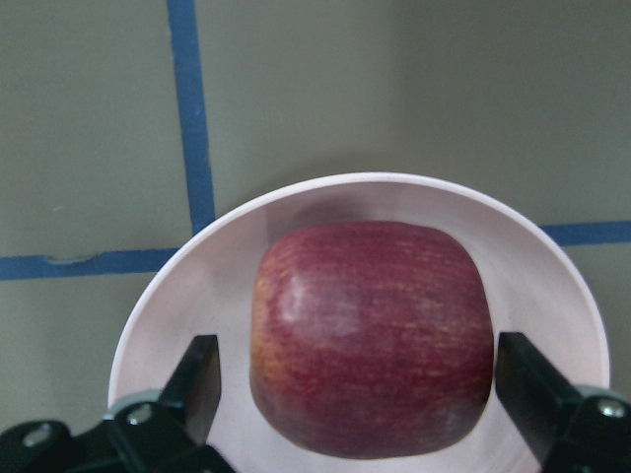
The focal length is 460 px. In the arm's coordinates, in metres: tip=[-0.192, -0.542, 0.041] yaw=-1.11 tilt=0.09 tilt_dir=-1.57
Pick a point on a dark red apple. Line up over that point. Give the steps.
Dark red apple: at (371, 367)
Going straight down, the gripper lands at: (356, 346)
Offset right in the picture: about -0.001 m
Offset up in the picture: about 0.016 m (measured parallel to the ground, though from here the point appears below the landing spot)
Picture right, in the arm's axes = (cos(yaw), sin(yaw)) = (cos(-1.11), sin(-1.11)) = (0.445, -0.896)
Picture up, in the arm's axes = (-sin(yaw), cos(yaw)) = (0.896, 0.445)
Move = offset right * picture right + offset up * picture up = -0.001 * (0.445, -0.896) + 0.016 * (0.896, 0.445) = (0.014, 0.008) m
New position = tip + move = (-0.192, -0.542) + (0.014, 0.008) = (-0.178, -0.534) m
Distance to move = sqrt(0.014^2 + 0.008^2) = 0.016 m
Already lined up (within 0.02 m)? 0.016 < 0.02, so yes
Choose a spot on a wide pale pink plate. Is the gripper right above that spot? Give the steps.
Wide pale pink plate: at (200, 295)
Going straight down, the gripper lands at: (356, 346)
Offset right in the picture: about -0.057 m
Offset up in the picture: about 0.011 m
Picture right, in the arm's axes = (cos(yaw), sin(yaw)) = (cos(-1.11), sin(-1.11)) = (0.445, -0.896)
Picture up, in the arm's axes = (-sin(yaw), cos(yaw)) = (0.896, 0.445)
Move = offset right * picture right + offset up * picture up = -0.057 * (0.445, -0.896) + 0.011 * (0.896, 0.445) = (-0.016, 0.056) m
New position = tip + move = (-0.192, -0.542) + (-0.016, 0.056) = (-0.208, -0.486) m
Distance to move = sqrt((-0.016)^2 + 0.056^2) = 0.058 m
Lined up (within 0.02 m)? 0.058 >= 0.02, so no
